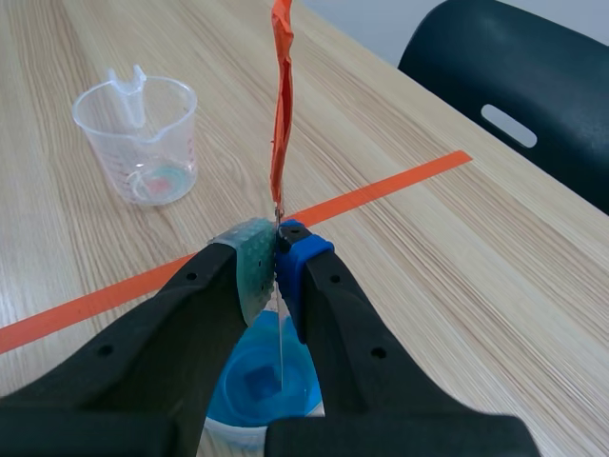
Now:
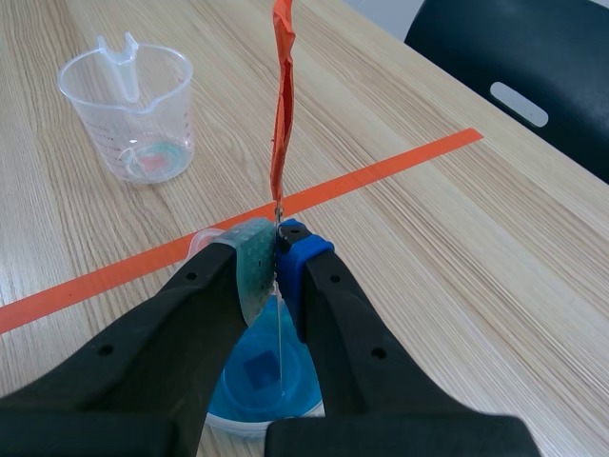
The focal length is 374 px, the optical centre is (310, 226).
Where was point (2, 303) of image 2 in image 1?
[15, 319]
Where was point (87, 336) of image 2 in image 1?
hidden
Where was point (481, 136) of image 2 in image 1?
[471, 158]
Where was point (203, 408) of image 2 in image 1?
on the gripper
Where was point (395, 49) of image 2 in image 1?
[388, 74]
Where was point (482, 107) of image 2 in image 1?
[472, 130]
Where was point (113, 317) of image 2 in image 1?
hidden
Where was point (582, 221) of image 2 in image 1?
[567, 239]
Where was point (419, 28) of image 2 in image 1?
[412, 53]
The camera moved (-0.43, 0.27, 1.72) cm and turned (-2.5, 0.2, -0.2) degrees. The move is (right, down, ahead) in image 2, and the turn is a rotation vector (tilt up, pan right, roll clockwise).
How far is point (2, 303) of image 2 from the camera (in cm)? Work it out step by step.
Match in image 1: (15, 319)
Lens distortion: too large to triangulate
Estimated depth ≈ 24.7 cm
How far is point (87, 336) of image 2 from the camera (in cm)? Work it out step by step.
Match in image 1: hidden, so can't triangulate
Estimated depth ≈ 23.7 cm
